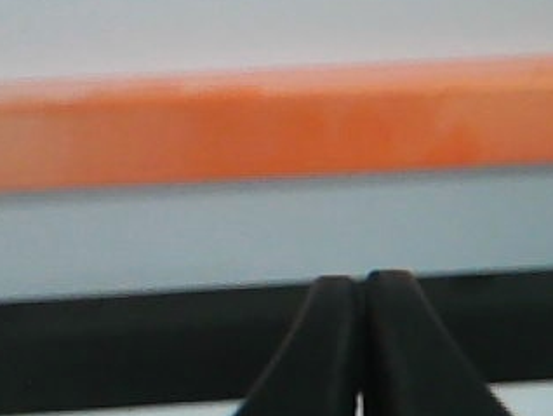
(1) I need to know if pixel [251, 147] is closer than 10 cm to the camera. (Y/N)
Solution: N
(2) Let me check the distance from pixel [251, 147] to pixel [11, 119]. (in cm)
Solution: 5.7 cm
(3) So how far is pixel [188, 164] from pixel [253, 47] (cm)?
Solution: 3.5 cm
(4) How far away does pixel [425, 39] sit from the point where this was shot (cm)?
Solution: 22.0 cm
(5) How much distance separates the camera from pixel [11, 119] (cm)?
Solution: 21.2 cm
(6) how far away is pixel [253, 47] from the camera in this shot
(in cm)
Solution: 22.2 cm
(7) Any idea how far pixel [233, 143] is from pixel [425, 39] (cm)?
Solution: 5.8 cm
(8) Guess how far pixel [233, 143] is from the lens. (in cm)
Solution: 21.1 cm
